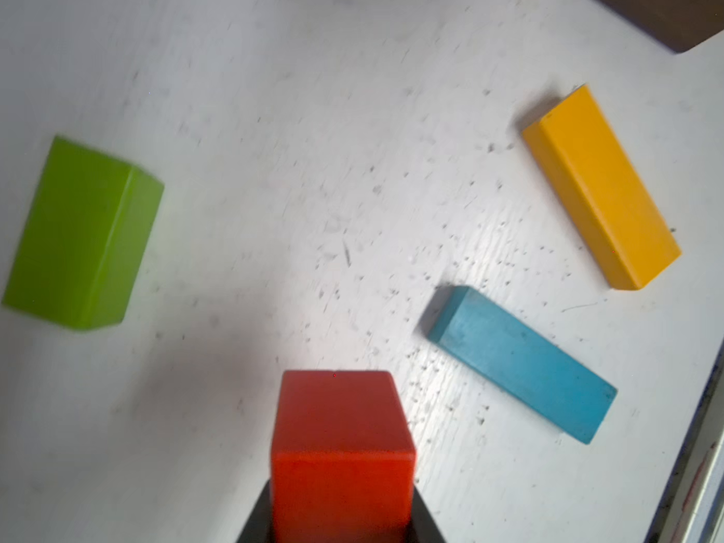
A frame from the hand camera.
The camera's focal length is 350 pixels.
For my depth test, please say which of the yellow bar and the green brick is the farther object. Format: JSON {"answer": "yellow bar"}
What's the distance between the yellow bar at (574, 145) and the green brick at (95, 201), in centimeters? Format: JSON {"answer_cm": 20.1}
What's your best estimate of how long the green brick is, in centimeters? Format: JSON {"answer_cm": 5.9}
